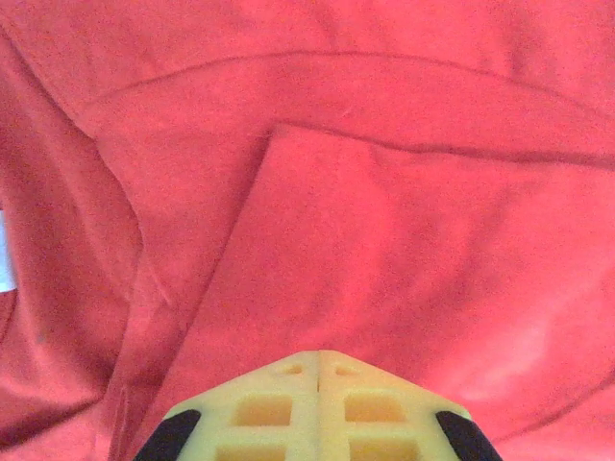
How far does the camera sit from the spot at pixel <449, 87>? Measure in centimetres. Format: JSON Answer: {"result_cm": 12.7}
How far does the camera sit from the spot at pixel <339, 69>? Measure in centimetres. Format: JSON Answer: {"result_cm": 12.2}
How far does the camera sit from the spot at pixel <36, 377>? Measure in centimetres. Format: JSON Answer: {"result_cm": 12.6}
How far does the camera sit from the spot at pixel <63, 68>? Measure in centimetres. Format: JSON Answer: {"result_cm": 11.2}
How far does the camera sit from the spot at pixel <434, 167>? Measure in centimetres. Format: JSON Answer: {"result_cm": 13.1}
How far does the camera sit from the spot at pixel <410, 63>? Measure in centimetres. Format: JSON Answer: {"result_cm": 12.4}
